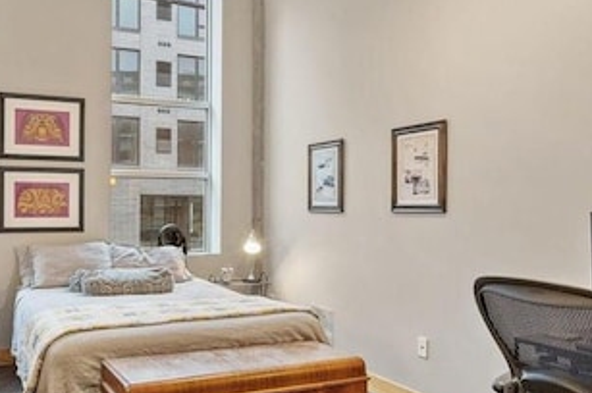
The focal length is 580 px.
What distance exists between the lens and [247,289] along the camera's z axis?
5.39 m

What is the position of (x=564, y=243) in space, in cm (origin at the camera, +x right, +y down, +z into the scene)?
(130, 24, 316)

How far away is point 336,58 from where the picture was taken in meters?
4.67

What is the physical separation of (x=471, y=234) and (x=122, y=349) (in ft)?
6.94

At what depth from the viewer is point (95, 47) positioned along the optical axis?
16.1ft

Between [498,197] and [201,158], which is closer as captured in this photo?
[498,197]

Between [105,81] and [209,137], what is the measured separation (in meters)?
1.17

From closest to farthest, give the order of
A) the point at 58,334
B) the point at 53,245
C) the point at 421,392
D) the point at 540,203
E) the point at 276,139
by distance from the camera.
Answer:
the point at 58,334 < the point at 540,203 < the point at 421,392 < the point at 53,245 < the point at 276,139

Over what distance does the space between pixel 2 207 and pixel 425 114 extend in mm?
3327

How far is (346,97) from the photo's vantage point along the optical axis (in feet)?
15.0

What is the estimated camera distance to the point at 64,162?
475 cm

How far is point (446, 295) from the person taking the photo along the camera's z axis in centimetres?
374

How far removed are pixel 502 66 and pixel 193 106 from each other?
9.77 ft

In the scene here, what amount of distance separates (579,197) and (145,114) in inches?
142

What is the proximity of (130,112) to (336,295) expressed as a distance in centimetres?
247

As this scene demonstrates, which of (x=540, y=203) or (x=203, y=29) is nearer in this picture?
(x=540, y=203)

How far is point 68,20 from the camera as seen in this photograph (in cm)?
477

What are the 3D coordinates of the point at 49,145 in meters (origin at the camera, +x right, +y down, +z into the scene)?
(-2.12, -0.44, 4.68)

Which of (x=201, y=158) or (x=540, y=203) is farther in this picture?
(x=201, y=158)

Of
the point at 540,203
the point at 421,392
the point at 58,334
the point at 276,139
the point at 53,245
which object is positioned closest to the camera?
the point at 58,334

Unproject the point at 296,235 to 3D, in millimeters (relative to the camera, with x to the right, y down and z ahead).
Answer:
(-29, 351, 5137)

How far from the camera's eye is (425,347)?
12.7 ft

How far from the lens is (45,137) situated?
184 inches
